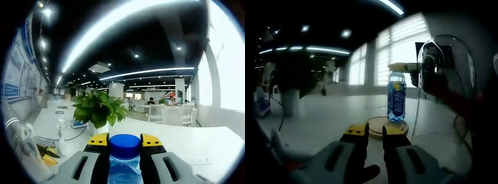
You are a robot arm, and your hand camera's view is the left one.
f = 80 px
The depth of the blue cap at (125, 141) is 85 mm.
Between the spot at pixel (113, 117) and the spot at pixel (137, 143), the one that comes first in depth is the spot at pixel (137, 143).
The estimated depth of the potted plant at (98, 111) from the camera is 433 mm.
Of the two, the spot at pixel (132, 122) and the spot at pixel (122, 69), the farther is the spot at pixel (122, 69).
